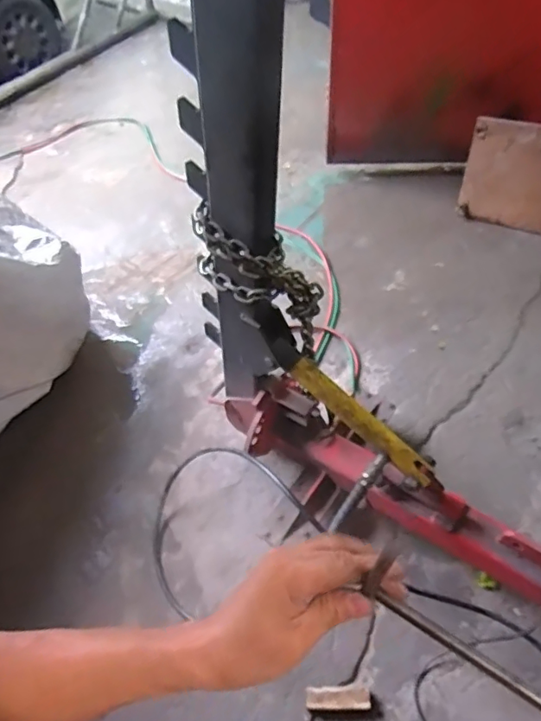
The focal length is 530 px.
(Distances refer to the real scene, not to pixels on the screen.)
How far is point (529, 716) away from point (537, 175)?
6.248 ft

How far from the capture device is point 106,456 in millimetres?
1773

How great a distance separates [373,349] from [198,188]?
1019 mm

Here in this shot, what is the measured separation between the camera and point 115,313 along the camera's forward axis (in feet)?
6.765

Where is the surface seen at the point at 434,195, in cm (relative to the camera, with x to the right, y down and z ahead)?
(74.9, -75.3, 242.3)

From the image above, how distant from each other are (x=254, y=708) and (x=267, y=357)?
80.1 centimetres

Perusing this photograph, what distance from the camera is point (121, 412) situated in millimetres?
1861

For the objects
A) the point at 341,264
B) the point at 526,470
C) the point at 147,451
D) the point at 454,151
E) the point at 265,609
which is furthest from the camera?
the point at 454,151

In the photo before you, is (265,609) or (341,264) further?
(341,264)

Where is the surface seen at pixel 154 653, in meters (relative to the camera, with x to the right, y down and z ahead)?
(-0.085, 0.213, 0.387)

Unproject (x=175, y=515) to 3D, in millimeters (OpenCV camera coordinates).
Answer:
(-280, 455, 1558)

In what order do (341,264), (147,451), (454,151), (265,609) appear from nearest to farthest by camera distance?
(265,609) < (147,451) < (341,264) < (454,151)

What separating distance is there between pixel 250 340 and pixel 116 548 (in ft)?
2.514

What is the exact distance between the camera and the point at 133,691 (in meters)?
0.378

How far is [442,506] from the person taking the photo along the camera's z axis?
1.208m

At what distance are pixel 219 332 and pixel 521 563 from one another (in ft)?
2.891

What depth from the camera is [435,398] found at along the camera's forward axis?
1746 mm

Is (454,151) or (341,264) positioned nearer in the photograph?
(341,264)

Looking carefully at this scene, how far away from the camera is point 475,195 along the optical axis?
2278mm

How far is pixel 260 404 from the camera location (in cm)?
138.6

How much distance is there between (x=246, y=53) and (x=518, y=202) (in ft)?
5.956

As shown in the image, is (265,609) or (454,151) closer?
(265,609)

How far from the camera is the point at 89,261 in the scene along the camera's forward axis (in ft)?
7.624
